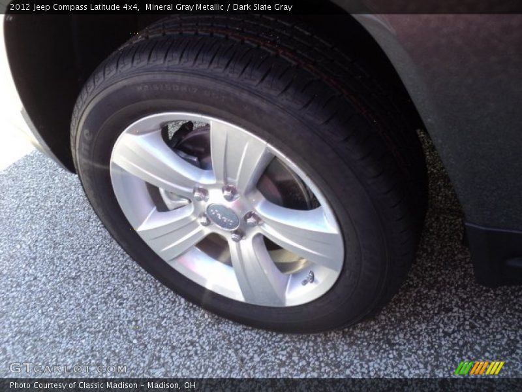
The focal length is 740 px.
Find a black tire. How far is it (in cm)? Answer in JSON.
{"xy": [282, 115], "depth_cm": 118.4}
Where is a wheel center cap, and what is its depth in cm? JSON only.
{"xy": [223, 216], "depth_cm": 138.4}
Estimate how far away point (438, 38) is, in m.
1.05
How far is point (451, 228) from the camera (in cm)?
165.8
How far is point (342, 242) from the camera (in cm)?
127.9
